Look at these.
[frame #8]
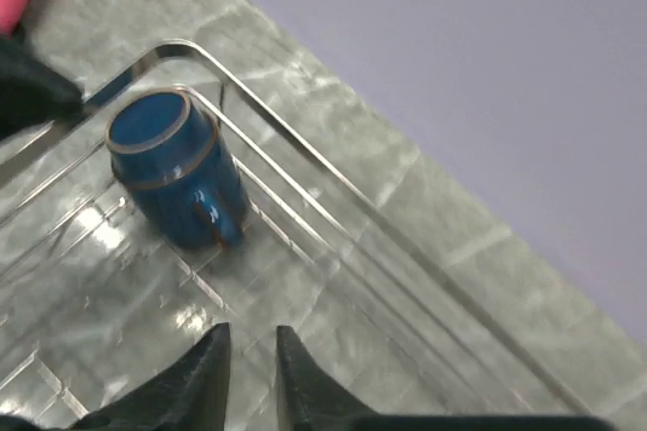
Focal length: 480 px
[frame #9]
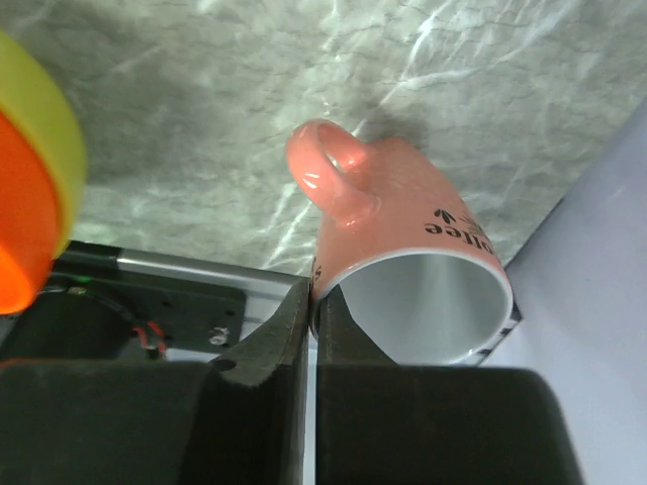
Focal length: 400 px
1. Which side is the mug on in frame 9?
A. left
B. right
B.
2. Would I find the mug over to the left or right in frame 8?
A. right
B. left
B.
